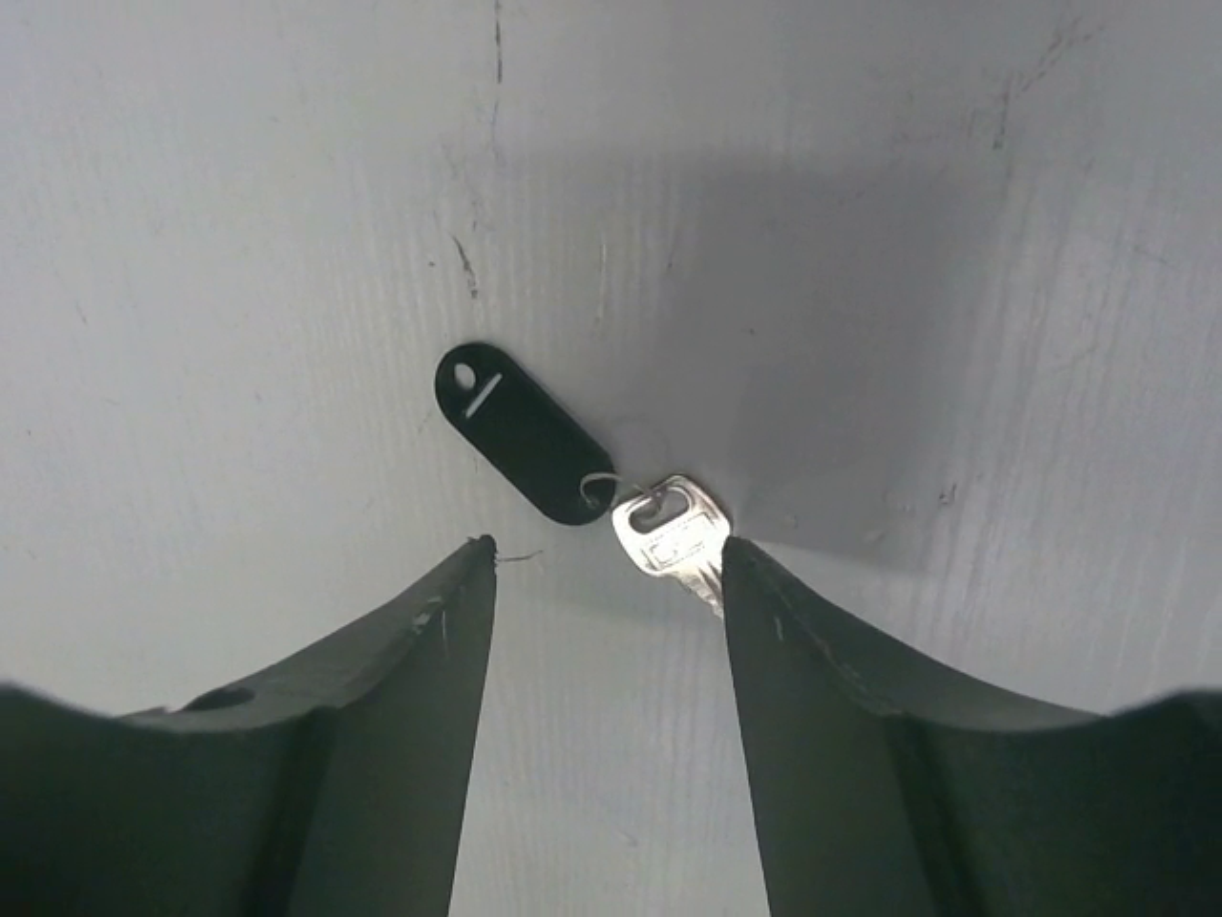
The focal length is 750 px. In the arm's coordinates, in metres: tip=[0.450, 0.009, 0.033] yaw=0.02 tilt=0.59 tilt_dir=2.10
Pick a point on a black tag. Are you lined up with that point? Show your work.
Black tag: at (489, 400)
Going straight down, the gripper lands at: (634, 516)
Error right in the image ≈ -0.034 m
Error up in the image ≈ 0.024 m
Image right, in the arm's axes = (cos(yaw), sin(yaw)) = (cos(0.02), sin(0.02)) = (1.000, 0.020)
Image up, in the arm's axes = (-sin(yaw), cos(yaw)) = (-0.020, 1.000)
Move = error right * image right + error up * image up = -0.034 * (1.000, 0.020) + 0.024 * (-0.020, 1.000) = (-0.034, 0.023) m
Target = tip + move = (0.450, 0.009) + (-0.034, 0.023) = (0.416, 0.032) m
Length of the move = sqrt((-0.034)^2 + 0.023^2) = 0.041 m
Lined up (within 0.02 m)? 0.041 >= 0.02, so no
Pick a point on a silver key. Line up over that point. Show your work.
Silver key: at (680, 549)
Going straight down, the gripper lands at: (634, 516)
Error right in the image ≈ 0.010 m
Error up in the image ≈ -0.006 m
Image right, in the arm's axes = (cos(yaw), sin(yaw)) = (cos(0.02), sin(0.02)) = (1.000, 0.020)
Image up, in the arm's axes = (-sin(yaw), cos(yaw)) = (-0.020, 1.000)
Move = error right * image right + error up * image up = 0.010 * (1.000, 0.020) + (-0.006) * (-0.020, 1.000) = (0.010, -0.006) m
Target = tip + move = (0.450, 0.009) + (0.010, -0.006) = (0.460, 0.003) m
Length of the move = sqrt(0.010^2 + (-0.006)^2) = 0.012 m
Lined up before the move (within 0.02 m)? 0.012 < 0.02, so yes
